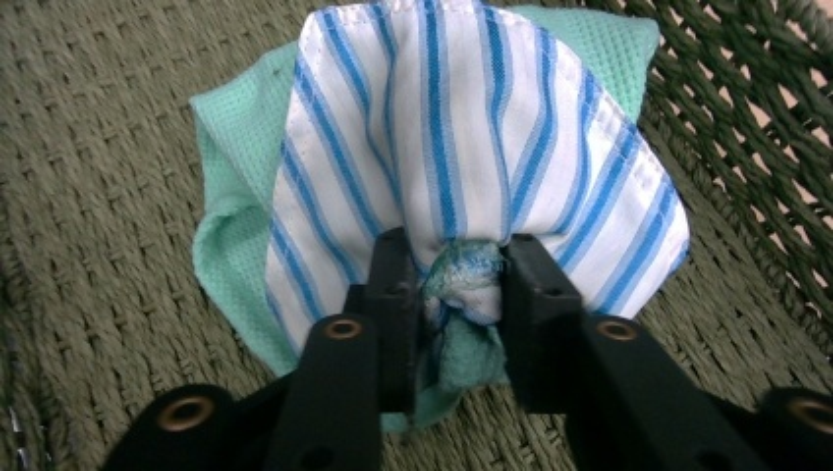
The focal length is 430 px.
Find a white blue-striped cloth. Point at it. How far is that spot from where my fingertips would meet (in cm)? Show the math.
Where the fingertips would meet: at (452, 263), depth ≈ 11.4 cm
White blue-striped cloth: at (460, 140), depth ≈ 9.0 cm
Forward = object depth - fingertip depth = 9.0 - 11.4 = -2.4 cm
Right of the fingertips ≈ 0.0 cm
Down from the fingertips ≈ -2.8 cm
Distance = √(forward² + right² + down²) = √((-2.4)² + 0.0² + (-2.8)²) = 3.7 cm
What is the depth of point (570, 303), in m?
0.074
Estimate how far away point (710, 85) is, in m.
0.146
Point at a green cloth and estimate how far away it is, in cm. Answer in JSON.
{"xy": [240, 110], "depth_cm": 12.6}
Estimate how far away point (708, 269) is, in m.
0.161
